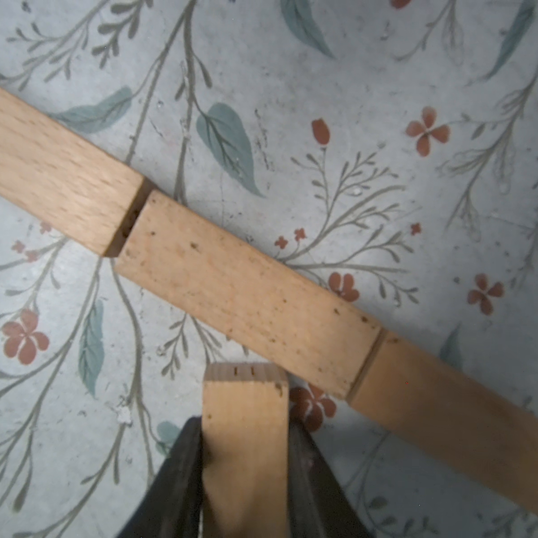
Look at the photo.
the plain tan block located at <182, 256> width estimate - 2.4 centimetres
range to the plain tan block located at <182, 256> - 8.5 centimetres
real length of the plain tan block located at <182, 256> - 7.5 centimetres
